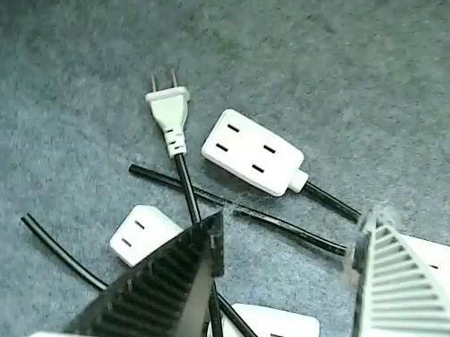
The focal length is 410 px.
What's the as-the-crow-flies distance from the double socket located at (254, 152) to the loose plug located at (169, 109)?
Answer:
6.0 centimeters
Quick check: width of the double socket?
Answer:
3.0 centimeters
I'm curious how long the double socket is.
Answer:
5.3 centimeters
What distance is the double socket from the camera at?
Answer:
21.1 centimeters
